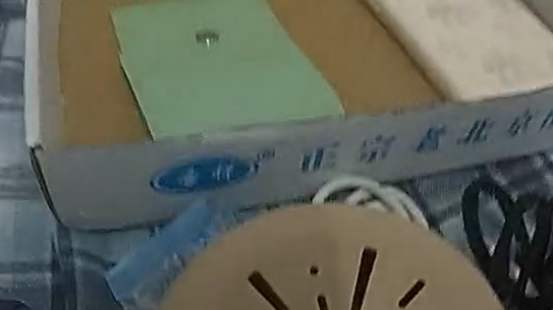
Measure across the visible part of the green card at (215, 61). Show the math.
True span ≈ 6.8 cm
Opposite edges: (124, 75), (300, 49)
Apparent span = sqrt((300 - 124)^2 + (75 - 49)^2) = 178 px
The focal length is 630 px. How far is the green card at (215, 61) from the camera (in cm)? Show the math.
Distance = focal length * true span / apparent span = 630 * 6.8 / 178 = 24.1 cm
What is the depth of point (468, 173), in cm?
21.8
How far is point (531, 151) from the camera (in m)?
0.22
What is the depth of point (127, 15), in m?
0.26
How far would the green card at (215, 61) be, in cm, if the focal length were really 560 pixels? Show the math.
Distance = focal length * true span / apparent span = 560 * 6.8 / 178 = 21.4 cm
